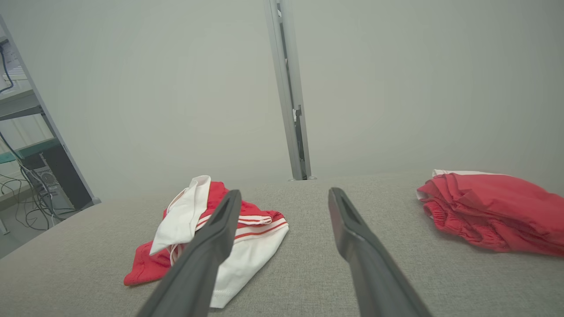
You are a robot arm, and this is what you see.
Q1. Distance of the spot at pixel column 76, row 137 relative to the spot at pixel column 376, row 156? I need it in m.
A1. ~1.197 meters

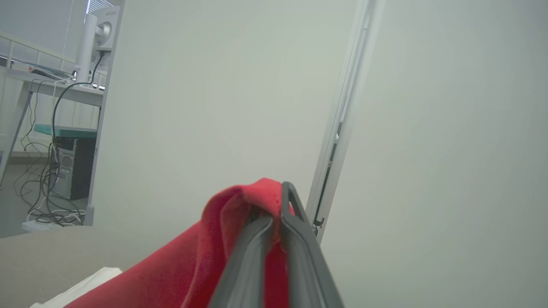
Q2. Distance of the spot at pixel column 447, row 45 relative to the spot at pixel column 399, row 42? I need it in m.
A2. ~0.118 meters

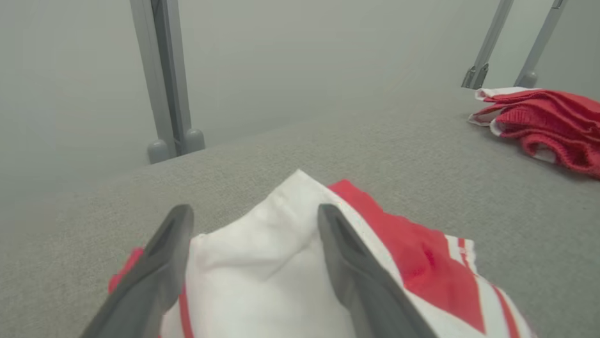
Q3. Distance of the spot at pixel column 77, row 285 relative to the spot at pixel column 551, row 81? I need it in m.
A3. ~1.259 meters

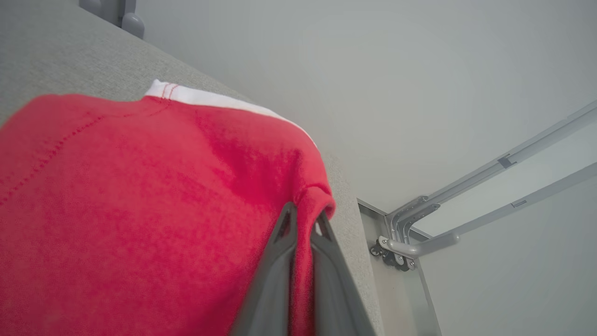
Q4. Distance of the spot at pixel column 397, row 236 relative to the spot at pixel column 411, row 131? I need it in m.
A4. ~0.431 meters

